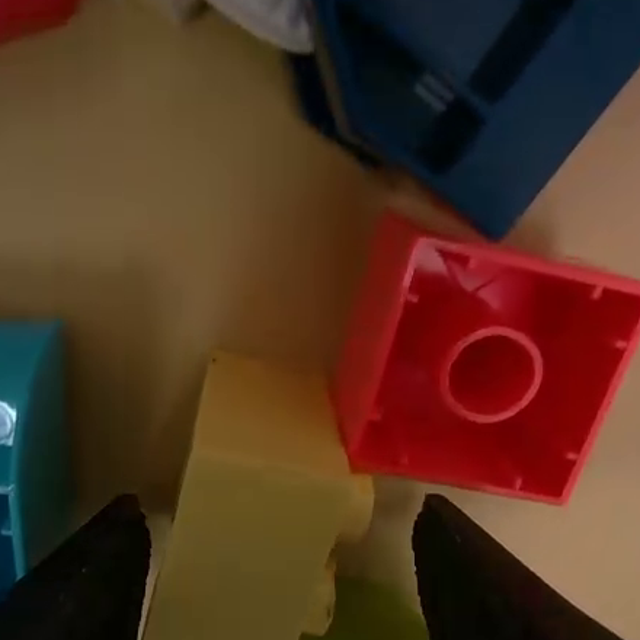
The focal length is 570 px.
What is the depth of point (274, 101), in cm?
8.2
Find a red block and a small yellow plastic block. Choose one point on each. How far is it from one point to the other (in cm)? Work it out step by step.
Red block: at (488, 352), depth ≈ 7.9 cm
Small yellow plastic block: at (271, 496), depth ≈ 6.7 cm
Gap in the image plane ≈ 3.4 cm
Depth gap = 7.9 − 6.7 = 1.2 cm
Distance = √(gap in the image plane² + depth gap²) = √(3.4² + 1.2²) = 3.6 cm
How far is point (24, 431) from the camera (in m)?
0.074
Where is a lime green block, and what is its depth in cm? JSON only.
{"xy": [374, 629], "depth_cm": 9.9}
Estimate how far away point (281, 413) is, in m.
0.079
